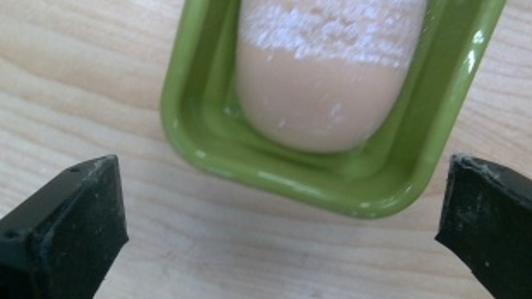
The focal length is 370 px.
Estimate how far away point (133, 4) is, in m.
0.147
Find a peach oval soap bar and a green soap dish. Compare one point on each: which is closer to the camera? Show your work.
Peach oval soap bar: at (332, 11), depth ≈ 11.0 cm
Green soap dish: at (364, 183), depth ≈ 13.6 cm
Compare the depths: 11.0 < 13.6
Closer: peach oval soap bar
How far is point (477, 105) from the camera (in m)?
0.150
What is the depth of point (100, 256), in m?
0.084
